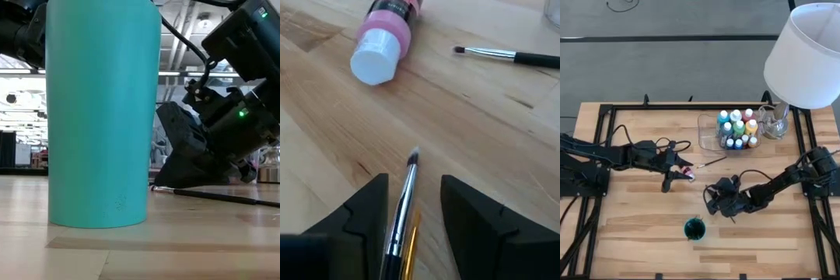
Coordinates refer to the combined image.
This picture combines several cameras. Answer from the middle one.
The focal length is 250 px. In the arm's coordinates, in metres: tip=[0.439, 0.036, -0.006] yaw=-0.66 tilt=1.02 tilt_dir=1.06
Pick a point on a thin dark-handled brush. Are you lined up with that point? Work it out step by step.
Thin dark-handled brush: at (410, 169)
Spot straight below the gripper: (419, 192)
Offset right in the picture ~ -0.003 m
Offset up in the picture ~ 0.012 m
Picture right, in the arm's axes = (cos(yaw), sin(yaw)) = (cos(-0.66), sin(-0.66)) = (0.790, -0.613)
Picture up, in the arm's axes = (-sin(yaw), cos(yaw)) = (0.613, 0.790)
Move = offset right * picture right + offset up * picture up = -0.003 * (0.790, -0.613) + 0.012 * (0.613, 0.790) = (0.005, 0.011) m
Target = tip + move = (0.439, 0.036) + (0.005, 0.011) = (0.444, 0.047) m
Distance to move = sqrt(0.005**2 + 0.011**2) = 0.012 m
Lined up (within 0.02 m)? 0.012 < 0.02, so yes
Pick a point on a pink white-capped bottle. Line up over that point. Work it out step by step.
Pink white-capped bottle: at (385, 35)
Spot straight below the gripper: (419, 192)
Offset right in the picture ~ -0.010 m
Offset up in the picture ~ 0.087 m
Picture right, in the arm's axes = (cos(yaw), sin(yaw)) = (cos(-0.66), sin(-0.66)) = (0.790, -0.613)
Picture up, in the arm's axes = (-sin(yaw), cos(yaw)) = (0.613, 0.790)
Move = offset right * picture right + offset up * picture up = -0.010 * (0.790, -0.613) + 0.087 * (0.613, 0.790) = (0.045, 0.075) m
Target = tip + move = (0.439, 0.036) + (0.045, 0.075) = (0.484, 0.111) m
Distance to move = sqrt(0.045**2 + 0.075**2) = 0.087 m
Lined up before moving (within 0.02 m)? 0.087 >= 0.02, so no
